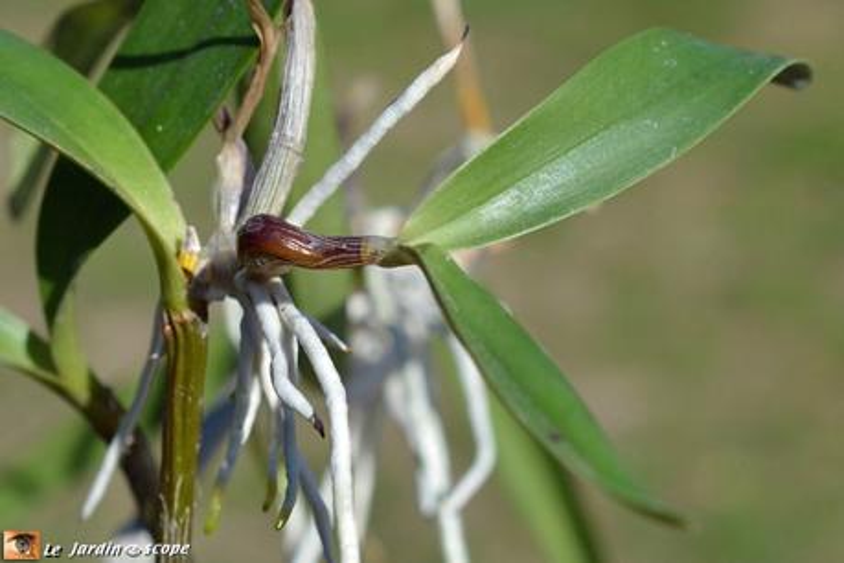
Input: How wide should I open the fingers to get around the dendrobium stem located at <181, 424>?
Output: 0.4 centimeters
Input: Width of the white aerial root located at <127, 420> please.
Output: 0.2 centimeters
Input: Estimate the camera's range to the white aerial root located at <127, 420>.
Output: 31.0 centimeters
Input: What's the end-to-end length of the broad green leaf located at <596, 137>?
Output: 5.1 centimeters
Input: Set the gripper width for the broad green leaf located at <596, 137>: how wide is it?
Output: 1.4 centimeters
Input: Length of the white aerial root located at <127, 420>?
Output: 2.9 centimeters
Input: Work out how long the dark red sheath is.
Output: 1.7 centimeters
